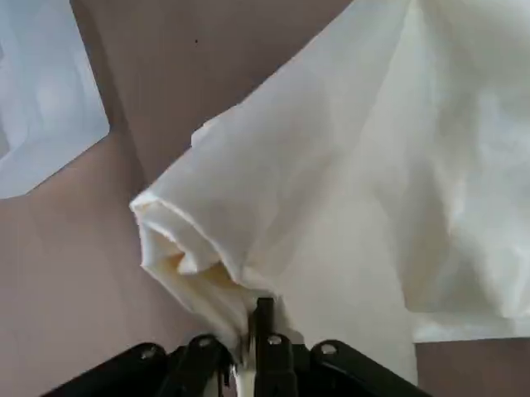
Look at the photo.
Operator: The gathered fabric at [249, 239]: lateral and vertical shift needed to align the TCP?
Robot: 0.2 centimetres right; 4.1 centimetres up.
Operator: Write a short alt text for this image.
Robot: A black robotic gripper at the folded end of a cream cloth-like sheet on a brownish surface.
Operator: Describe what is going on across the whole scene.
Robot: A black gripper at the bottom edge is at a bunched part of a cream-colored, cloth-like sheet, which spreads toward the upper right over a brownish surface. Part of a translucent, whitish plastic-looking object is visible at the left edge.
